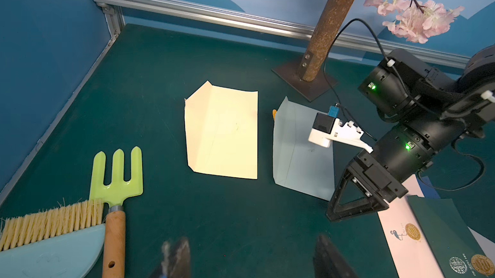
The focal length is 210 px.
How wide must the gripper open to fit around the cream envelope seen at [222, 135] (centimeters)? 14.2 centimeters.
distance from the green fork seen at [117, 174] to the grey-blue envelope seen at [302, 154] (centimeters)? 32.0 centimeters.
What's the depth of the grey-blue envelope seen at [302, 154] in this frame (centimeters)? 42.3 centimeters.
